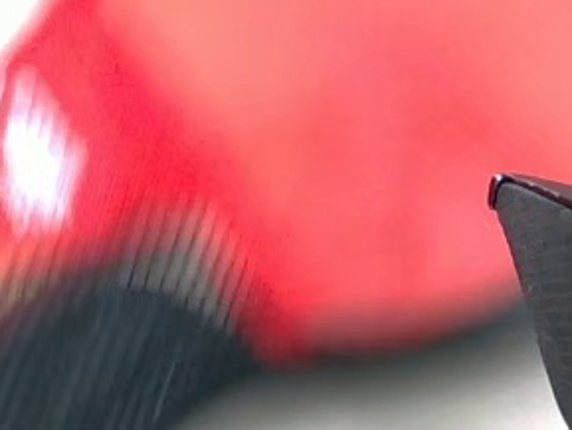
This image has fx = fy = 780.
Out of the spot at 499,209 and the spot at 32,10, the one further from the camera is the spot at 32,10.
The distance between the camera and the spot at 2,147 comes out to 207 millimetres.
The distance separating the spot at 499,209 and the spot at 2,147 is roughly 143 millimetres.
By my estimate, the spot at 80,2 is 229 millimetres from the camera.
